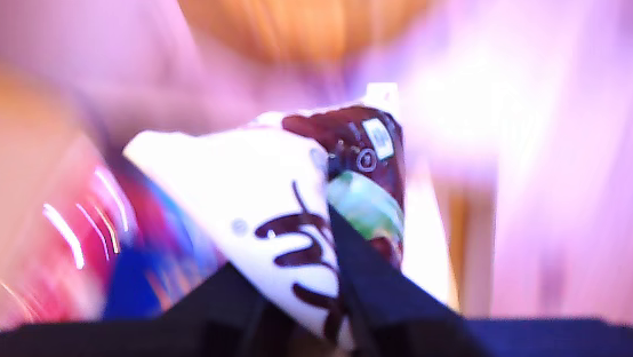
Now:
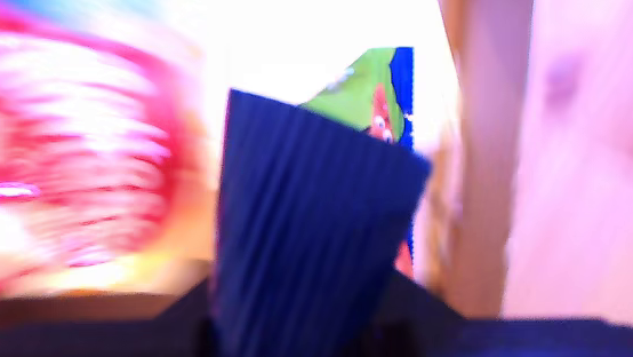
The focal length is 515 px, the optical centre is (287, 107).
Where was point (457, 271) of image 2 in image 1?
out of view
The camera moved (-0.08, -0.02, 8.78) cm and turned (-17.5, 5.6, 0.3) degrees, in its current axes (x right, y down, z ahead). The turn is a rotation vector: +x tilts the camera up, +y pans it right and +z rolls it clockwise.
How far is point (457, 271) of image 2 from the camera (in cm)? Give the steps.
Match in image 1: out of view, so can't triangulate
Depth by eye ≈ 22.0 cm
